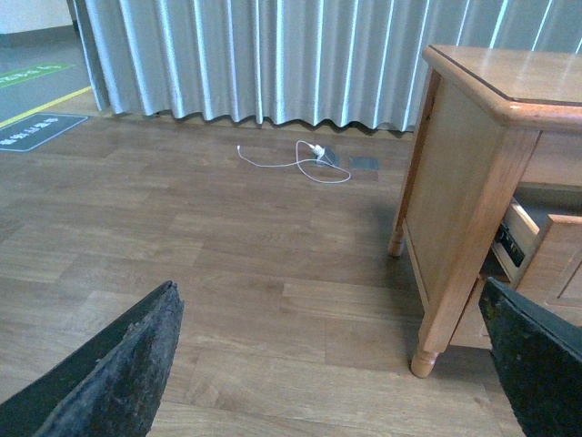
With the point at (546, 364) set to zero depth, the grey curtain seen at (272, 55) sits at 153.8 centimeters.
Comparing the point at (494, 150) with the wooden floor seen at (209, 264), the object at greater depth is the wooden floor seen at (209, 264).
The grey curtain seen at (272, 55) lies at a distance from the table leg seen at (455, 272) of about 140.5 centimeters.
Measured in 3D, the distance from the point at (546, 364) to the wooden floor seen at (209, 264) is 91.3 centimeters.
Ranking the point at (412, 145) and the table leg seen at (455, 272) by depth, the farther comes out as the point at (412, 145).
Comparing how far the point at (205, 392) and the point at (459, 296) are from the camera, the farther is the point at (205, 392).
Looking at the point at (255, 227) and the point at (128, 385), the one further back is the point at (255, 227).
